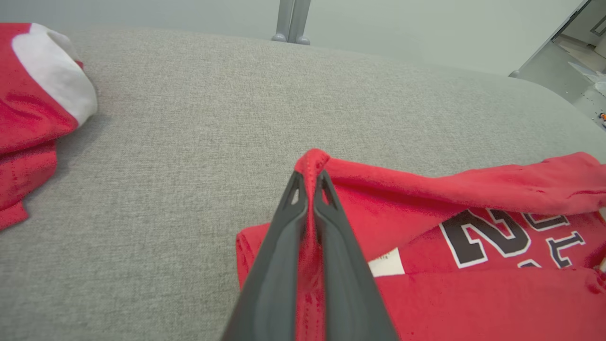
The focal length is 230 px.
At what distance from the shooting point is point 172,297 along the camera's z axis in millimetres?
113

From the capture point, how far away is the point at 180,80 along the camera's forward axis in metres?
0.206

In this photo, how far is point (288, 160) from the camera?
176mm

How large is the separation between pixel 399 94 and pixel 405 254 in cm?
19.5

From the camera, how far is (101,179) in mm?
138

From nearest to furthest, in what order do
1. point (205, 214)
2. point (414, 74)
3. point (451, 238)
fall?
point (205, 214) → point (451, 238) → point (414, 74)

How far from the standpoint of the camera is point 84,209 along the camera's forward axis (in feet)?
0.414

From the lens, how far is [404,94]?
0.907 feet

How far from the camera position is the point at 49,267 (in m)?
0.107

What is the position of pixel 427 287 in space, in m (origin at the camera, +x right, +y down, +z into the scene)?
(0.077, 0.077, 0.140)

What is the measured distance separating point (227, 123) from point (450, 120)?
0.244 meters

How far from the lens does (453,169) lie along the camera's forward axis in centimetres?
21.1

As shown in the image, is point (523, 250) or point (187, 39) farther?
point (187, 39)

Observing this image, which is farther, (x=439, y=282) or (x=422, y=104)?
(x=422, y=104)

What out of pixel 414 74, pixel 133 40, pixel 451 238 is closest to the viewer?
pixel 451 238

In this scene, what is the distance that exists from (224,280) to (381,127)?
185mm

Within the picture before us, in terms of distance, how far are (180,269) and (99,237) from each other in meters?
0.048

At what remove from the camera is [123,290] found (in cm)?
11.0

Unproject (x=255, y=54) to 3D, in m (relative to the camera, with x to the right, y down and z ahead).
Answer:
(-0.054, -0.124, 0.264)

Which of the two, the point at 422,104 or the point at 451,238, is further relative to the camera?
the point at 422,104

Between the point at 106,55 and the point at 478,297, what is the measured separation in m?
0.357

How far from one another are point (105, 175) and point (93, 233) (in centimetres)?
3.7

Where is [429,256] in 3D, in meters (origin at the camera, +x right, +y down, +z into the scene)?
(0.086, 0.064, 0.156)
